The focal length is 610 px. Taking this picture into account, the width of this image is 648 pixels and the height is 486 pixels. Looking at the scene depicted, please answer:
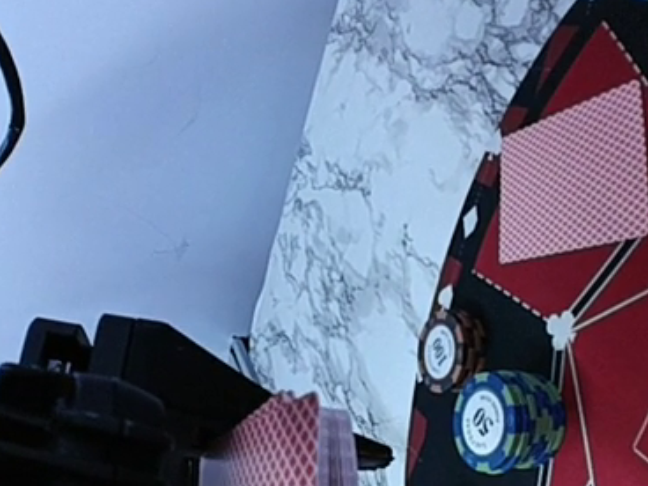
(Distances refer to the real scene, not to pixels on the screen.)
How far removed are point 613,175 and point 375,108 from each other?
24.3cm

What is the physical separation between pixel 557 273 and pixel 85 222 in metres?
0.52

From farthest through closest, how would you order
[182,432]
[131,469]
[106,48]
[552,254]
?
1. [106,48]
2. [552,254]
3. [182,432]
4. [131,469]

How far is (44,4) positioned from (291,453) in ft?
1.82

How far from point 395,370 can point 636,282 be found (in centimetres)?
18.2

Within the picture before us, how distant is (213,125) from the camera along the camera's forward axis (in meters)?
0.61

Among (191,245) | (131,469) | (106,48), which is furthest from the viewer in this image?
(191,245)

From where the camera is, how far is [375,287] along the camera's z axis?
0.40 m

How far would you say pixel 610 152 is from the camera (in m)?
0.22

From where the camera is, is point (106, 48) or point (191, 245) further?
point (191, 245)

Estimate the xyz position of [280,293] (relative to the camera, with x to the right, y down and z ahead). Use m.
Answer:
(-0.041, 0.047, 0.571)

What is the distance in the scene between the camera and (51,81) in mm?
550

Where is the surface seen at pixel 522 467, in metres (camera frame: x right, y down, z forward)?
(0.080, 0.090, 0.226)

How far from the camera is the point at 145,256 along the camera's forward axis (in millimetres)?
656

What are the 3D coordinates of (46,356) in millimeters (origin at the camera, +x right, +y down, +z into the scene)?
(-70, 28, 141)

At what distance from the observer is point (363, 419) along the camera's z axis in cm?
38.1

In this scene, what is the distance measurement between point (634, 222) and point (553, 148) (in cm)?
6.0

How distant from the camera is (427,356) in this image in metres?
0.30

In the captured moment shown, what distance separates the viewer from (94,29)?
0.54 metres

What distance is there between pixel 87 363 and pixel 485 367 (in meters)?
0.19

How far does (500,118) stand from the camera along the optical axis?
30.0 cm

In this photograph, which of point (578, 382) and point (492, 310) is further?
point (492, 310)

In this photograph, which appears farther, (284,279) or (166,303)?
(166,303)
